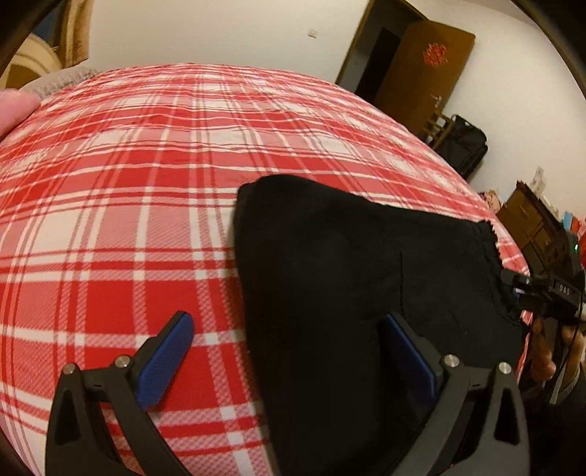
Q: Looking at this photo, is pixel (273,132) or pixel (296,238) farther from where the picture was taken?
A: Pixel (273,132)
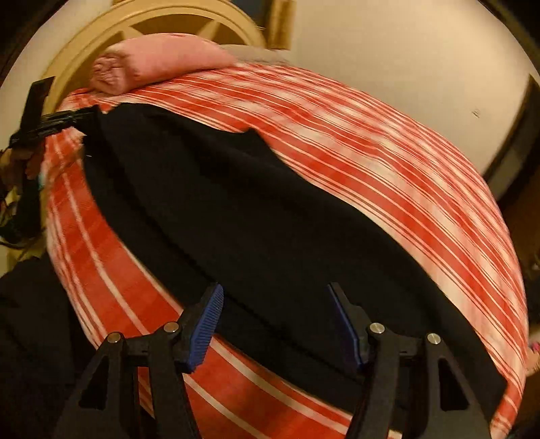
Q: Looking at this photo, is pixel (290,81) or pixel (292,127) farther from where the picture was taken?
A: Pixel (290,81)
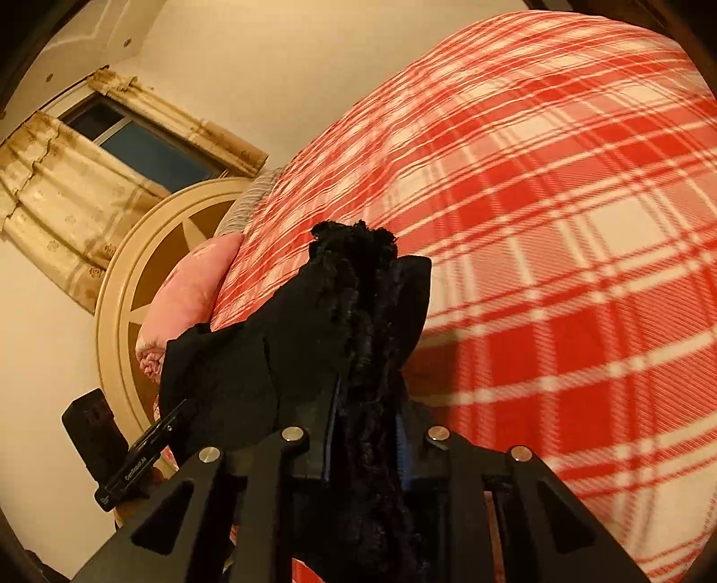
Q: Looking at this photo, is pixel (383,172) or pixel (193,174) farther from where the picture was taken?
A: Pixel (193,174)
